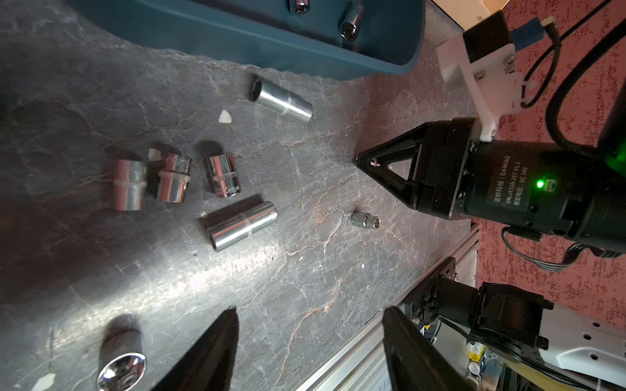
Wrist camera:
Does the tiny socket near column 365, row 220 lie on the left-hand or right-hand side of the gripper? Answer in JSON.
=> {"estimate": "right"}
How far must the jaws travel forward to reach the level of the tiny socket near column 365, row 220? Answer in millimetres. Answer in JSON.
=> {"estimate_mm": 136}
